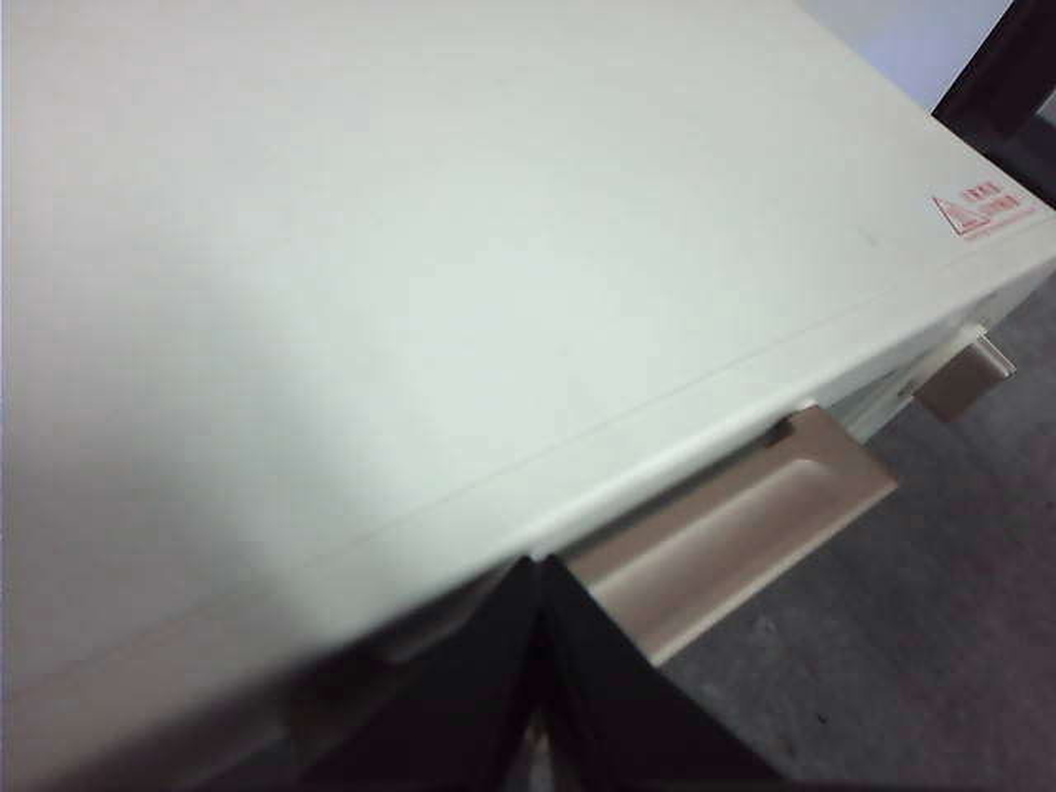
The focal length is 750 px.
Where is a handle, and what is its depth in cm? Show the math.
Pixel: (743, 528)
Opposite edges: (701, 484), (773, 580)
Span in the image = sqrt((773 - 701)**2 + (580 - 484)**2) = 120 px
True span ~ 2.3 cm
Distance from the camera = focal length * true span / span in the image = 750 * 2.3 / 120 = 14.4 cm
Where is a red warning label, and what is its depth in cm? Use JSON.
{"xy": [984, 207], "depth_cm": 23.3}
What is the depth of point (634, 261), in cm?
16.9
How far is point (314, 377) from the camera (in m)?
0.130
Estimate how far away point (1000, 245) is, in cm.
22.0
